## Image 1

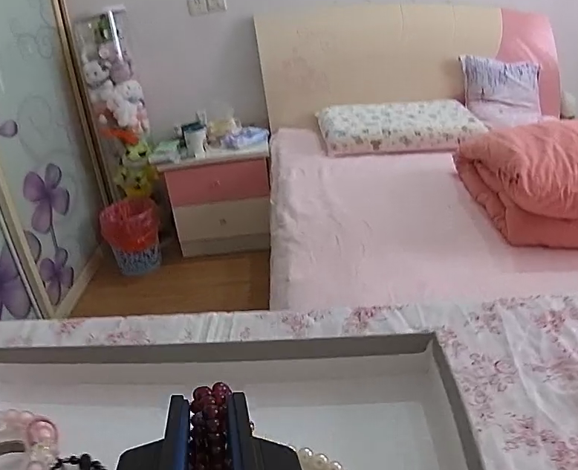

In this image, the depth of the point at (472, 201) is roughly 1.27m.
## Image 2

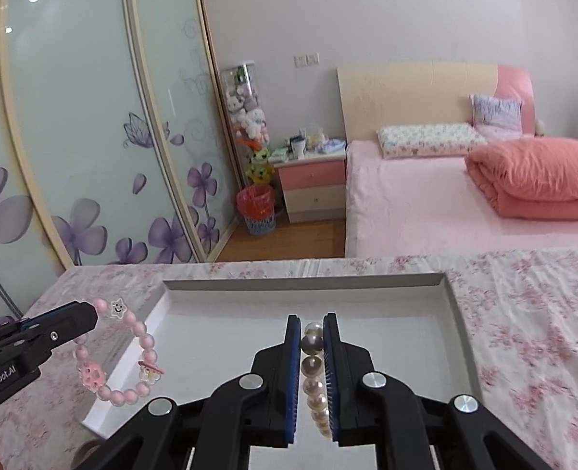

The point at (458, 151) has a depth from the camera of 1.44m.
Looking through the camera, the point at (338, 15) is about 1.62m away.
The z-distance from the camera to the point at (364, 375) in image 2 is 0.07m.
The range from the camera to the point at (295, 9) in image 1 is 1.88m.
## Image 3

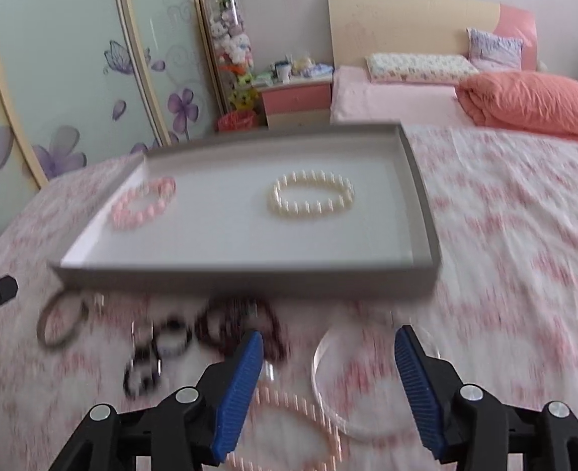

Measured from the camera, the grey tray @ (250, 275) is 0.18m away.
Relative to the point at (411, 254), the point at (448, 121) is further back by 0.87m.
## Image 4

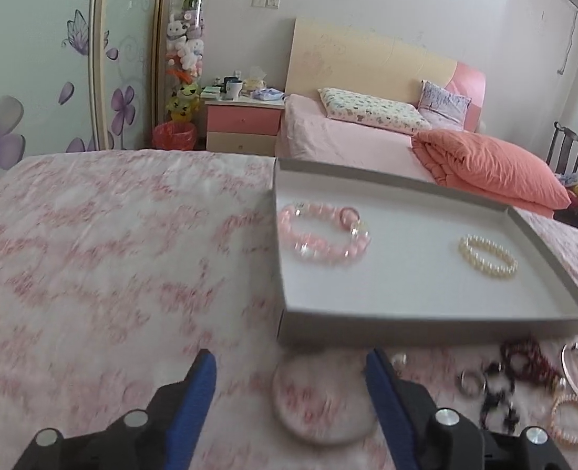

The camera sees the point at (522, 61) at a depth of 1.87m.
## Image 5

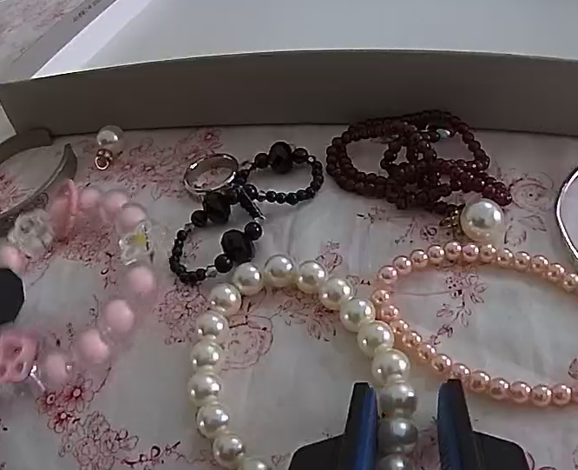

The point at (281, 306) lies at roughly 0.15m from the camera.
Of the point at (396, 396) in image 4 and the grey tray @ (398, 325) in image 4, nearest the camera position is the point at (396, 396) in image 4.
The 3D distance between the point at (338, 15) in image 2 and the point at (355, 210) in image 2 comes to 1.49m.
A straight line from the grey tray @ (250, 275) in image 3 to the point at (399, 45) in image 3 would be 2.09m long.
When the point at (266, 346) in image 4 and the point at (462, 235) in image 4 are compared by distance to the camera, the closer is the point at (266, 346) in image 4.
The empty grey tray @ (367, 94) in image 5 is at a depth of 0.19m.
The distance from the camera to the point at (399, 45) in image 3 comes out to 1.67m.
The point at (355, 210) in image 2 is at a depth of 1.16m.
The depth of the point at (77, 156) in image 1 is 1.95m.
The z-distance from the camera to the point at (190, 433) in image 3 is 0.06m.
